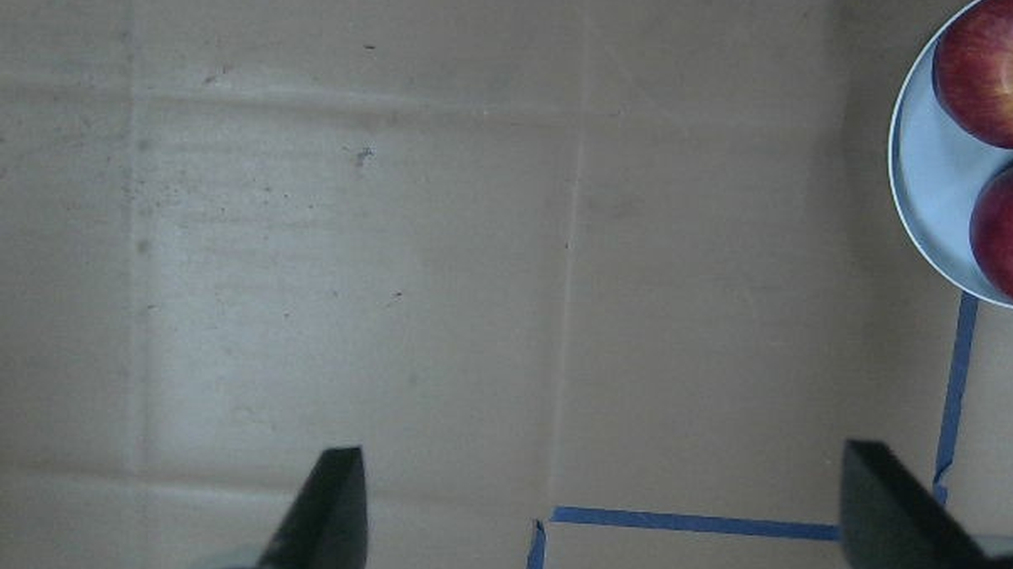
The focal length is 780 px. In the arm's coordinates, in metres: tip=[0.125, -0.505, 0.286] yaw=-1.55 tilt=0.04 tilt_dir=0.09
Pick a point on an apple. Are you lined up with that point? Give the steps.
Apple: at (1005, 56)
Going straight down, the gripper lands at: (568, 251)
Offset right in the picture ≈ 0.203 m
Offset up in the picture ≈ 0.100 m
Picture right, in the arm's axes = (cos(yaw), sin(yaw)) = (cos(-1.55), sin(-1.55)) = (0.021, -1.000)
Picture up, in the arm's axes = (-sin(yaw), cos(yaw)) = (1.000, 0.021)
Move = offset right × picture right + offset up × picture up = 0.203 × (0.021, -1.000) + 0.100 × (1.000, 0.021) = (0.104, -0.201) m
Goal = tip + move = (0.125, -0.505) + (0.104, -0.201) = (0.229, -0.706) m
Length of the move = √(0.104² + (-0.201)²) = 0.226 m
Lined up (within 0.02 m)? 0.226 ≥ 0.02, so no
